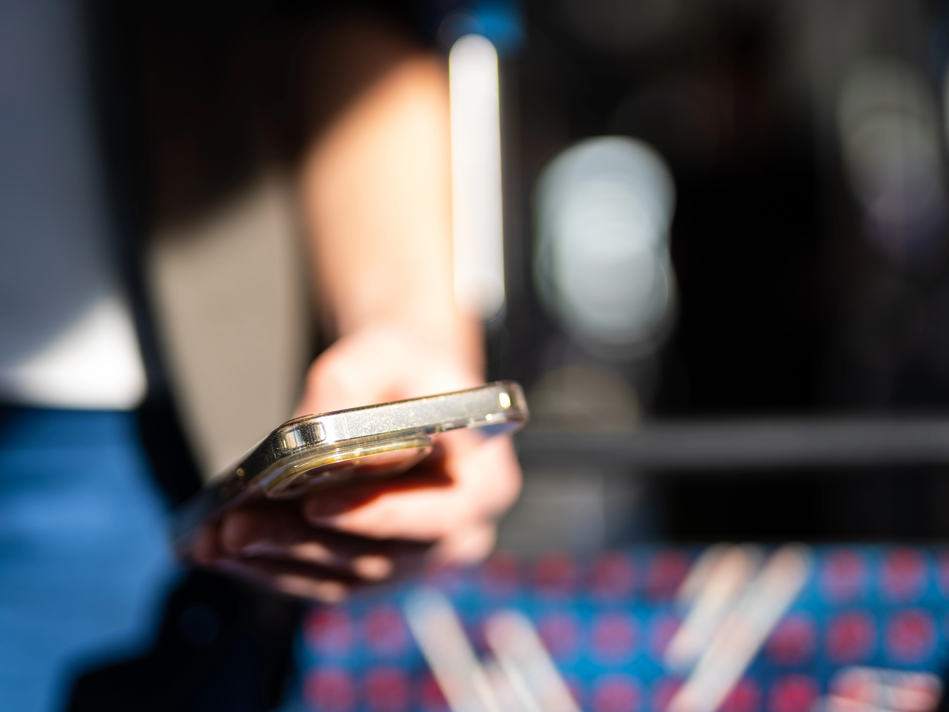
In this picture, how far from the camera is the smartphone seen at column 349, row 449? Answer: 32.2 centimeters
